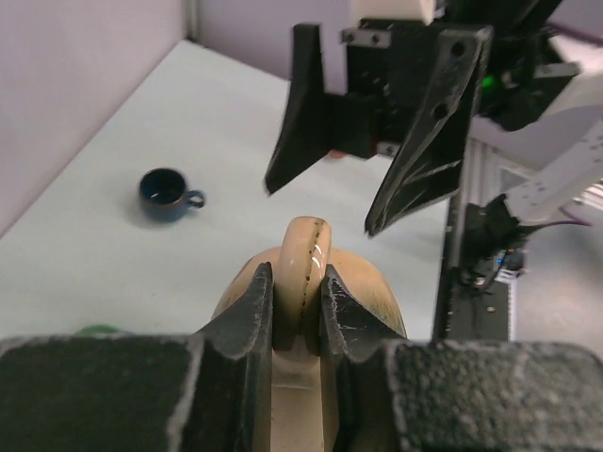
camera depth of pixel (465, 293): 683 mm
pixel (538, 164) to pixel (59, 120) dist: 1031 mm
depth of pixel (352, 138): 299 mm
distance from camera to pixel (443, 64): 205 mm
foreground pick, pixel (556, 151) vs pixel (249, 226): Pixel (249, 226)
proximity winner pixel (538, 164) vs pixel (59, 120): Pixel (59, 120)
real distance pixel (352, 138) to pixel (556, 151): 808 mm
